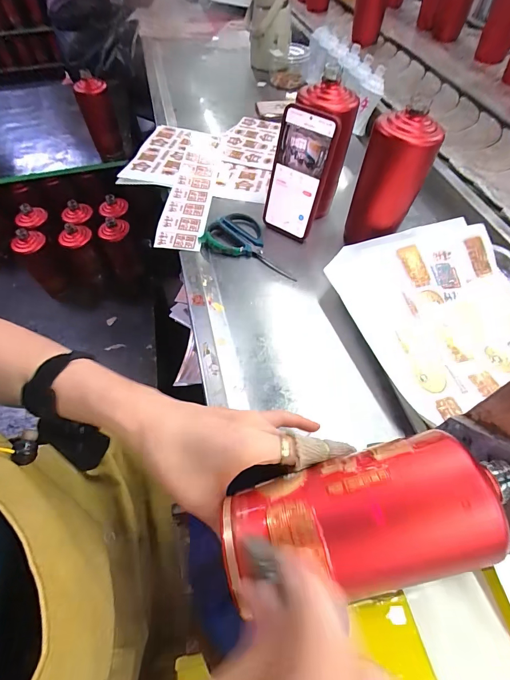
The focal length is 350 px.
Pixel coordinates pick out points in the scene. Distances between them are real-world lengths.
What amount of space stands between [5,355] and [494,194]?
743 mm

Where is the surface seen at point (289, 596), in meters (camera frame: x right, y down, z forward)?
(0.016, 0.121, 0.162)

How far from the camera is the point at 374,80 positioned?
0.740 m

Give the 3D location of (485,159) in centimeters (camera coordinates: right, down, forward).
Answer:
(44.7, -35.0, 66.9)

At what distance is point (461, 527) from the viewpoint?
20.9 cm

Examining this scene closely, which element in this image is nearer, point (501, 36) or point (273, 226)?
point (273, 226)

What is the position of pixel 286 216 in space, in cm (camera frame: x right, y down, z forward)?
(4.9, -19.2, 53.5)

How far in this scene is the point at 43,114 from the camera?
1.153 m

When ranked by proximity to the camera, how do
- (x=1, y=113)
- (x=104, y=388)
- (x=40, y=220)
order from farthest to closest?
(x=1, y=113)
(x=40, y=220)
(x=104, y=388)

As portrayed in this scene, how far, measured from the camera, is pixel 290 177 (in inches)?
20.01

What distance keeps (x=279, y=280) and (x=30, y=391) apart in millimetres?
330

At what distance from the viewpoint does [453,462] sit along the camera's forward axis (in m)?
0.221

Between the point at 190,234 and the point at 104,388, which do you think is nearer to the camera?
the point at 104,388

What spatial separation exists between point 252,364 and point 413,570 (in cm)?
25.4

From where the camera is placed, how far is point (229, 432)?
9.60 inches

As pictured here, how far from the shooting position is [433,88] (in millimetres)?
844

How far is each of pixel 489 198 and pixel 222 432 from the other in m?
0.629

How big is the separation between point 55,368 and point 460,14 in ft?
4.860

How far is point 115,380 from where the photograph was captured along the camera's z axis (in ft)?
0.961

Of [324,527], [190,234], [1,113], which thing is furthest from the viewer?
[1,113]

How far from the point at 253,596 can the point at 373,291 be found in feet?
1.235

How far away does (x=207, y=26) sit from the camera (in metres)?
1.237

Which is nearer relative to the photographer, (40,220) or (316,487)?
(316,487)
